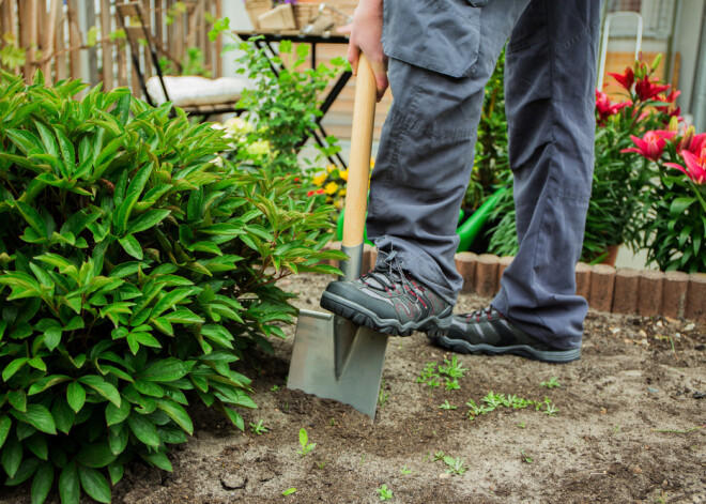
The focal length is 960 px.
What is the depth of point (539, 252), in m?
2.002
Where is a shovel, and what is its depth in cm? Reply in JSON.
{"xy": [335, 336], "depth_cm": 178.1}
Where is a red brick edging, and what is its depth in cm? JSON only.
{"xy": [596, 287], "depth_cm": 236.0}
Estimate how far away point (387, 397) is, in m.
1.828
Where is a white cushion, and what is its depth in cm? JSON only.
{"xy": [197, 90], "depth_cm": 336.4}
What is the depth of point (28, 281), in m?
1.408
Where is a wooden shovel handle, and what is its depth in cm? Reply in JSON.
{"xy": [361, 155], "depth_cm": 176.4}
